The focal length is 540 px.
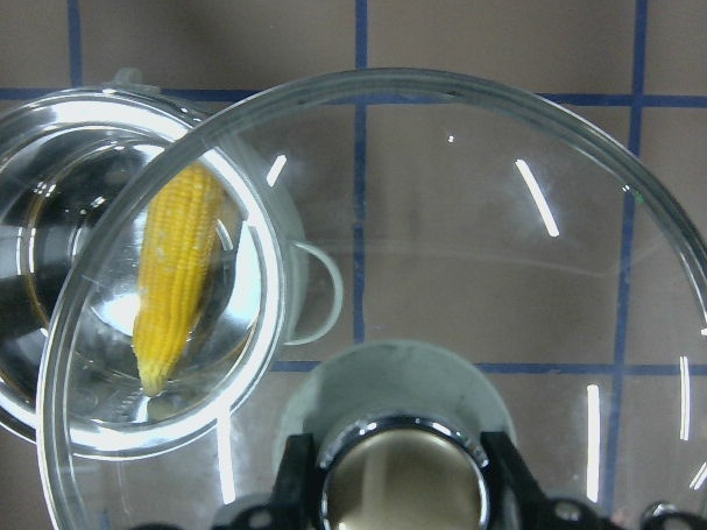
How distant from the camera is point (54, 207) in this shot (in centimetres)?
42.2

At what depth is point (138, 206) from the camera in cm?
19.2

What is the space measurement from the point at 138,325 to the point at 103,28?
10.16 inches

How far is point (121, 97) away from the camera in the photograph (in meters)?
0.34

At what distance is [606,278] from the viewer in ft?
1.58

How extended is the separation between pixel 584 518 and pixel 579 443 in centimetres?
44.3

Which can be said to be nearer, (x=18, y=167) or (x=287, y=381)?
(x=18, y=167)

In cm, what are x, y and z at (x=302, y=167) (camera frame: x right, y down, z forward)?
(-4.4, -8.5, 47.0)

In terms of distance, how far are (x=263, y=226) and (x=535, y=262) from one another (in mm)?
259

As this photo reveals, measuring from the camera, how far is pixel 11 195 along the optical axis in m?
0.38

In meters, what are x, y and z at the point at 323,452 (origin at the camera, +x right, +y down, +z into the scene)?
(-0.008, 0.048, 0.138)

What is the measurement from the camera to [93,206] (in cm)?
43.2

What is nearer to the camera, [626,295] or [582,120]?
[582,120]

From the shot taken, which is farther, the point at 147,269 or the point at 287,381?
the point at 287,381

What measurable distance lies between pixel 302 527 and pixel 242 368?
248mm

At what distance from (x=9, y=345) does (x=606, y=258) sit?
19.05 inches

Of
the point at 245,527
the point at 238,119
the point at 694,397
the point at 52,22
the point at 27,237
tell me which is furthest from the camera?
the point at 694,397

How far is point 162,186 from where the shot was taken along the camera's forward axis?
7.61 inches

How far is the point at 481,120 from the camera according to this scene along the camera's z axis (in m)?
0.46

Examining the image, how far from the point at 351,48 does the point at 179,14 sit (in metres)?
0.14

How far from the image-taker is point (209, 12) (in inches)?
17.83

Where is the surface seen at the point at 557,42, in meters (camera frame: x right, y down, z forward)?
(0.171, -0.187, 0.455)

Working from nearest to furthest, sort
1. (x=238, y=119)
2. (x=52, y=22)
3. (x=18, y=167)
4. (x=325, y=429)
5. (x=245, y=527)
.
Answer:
(x=245, y=527) → (x=325, y=429) → (x=238, y=119) → (x=18, y=167) → (x=52, y=22)
